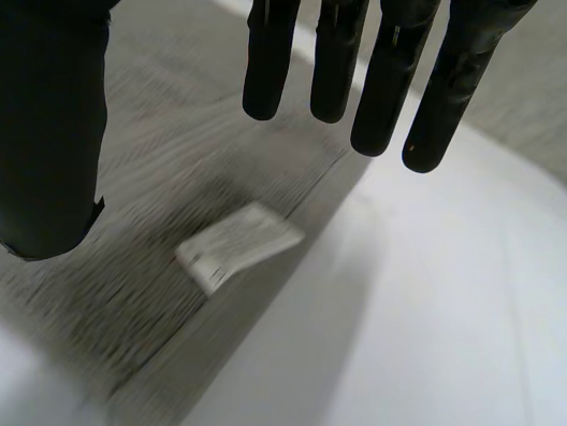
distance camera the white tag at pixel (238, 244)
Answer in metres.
0.186 m
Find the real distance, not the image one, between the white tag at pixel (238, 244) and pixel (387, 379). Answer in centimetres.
8.1 cm
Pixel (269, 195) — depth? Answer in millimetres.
226 mm
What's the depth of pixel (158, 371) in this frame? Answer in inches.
5.0 in
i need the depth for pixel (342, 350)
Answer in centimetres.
16.7 cm
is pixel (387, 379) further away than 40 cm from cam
no
